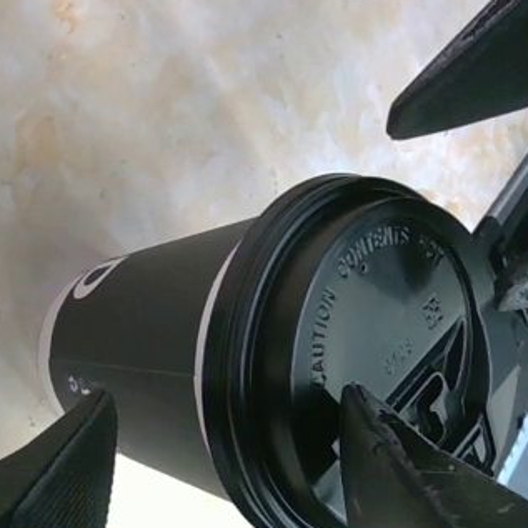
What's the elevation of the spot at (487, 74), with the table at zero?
Its height is 12.4 centimetres.
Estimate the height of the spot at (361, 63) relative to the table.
It's 0.0 centimetres up.
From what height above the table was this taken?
It's 21.5 centimetres up.
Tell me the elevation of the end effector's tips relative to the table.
I'd estimate 10.3 centimetres.
